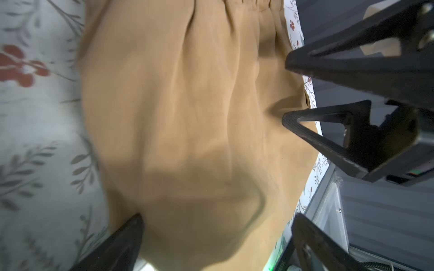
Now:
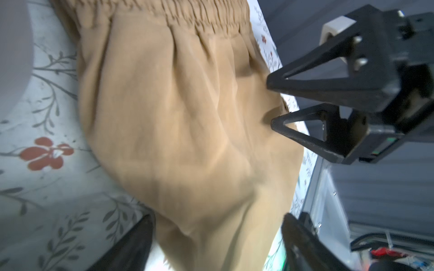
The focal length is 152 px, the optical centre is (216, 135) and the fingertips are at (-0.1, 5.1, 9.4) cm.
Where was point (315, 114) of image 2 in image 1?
[338, 115]
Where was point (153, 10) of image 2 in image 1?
out of view
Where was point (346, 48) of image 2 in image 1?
[405, 23]
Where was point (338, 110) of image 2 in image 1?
[368, 114]
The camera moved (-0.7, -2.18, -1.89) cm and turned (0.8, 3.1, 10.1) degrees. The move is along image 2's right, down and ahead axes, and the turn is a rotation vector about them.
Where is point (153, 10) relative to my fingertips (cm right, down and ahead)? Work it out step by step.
Match in image 1: out of view, so can't triangulate
Depth ≈ 10.7 cm
Right of the camera ≈ -4.5 cm
Down from the camera ≈ -8.3 cm
From the fingertips = (right, down, depth) - fingertips = (-4.5, -8.3, 10.7) - (-0.1, 5.1, 9.4) = (-4.4, -13.4, 1.3) cm
If I closed now, would that point be between the fingertips? no
